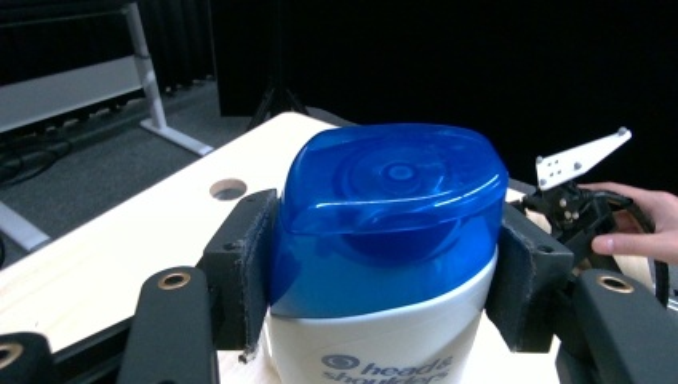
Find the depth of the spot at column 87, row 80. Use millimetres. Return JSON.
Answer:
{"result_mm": 1404}
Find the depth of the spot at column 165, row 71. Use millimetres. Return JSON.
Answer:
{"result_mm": 2005}
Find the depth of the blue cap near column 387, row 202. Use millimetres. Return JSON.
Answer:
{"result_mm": 67}
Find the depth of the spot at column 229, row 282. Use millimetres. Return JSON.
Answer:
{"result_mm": 71}
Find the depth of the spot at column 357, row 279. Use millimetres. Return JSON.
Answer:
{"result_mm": 72}
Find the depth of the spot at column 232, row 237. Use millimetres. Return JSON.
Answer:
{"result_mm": 76}
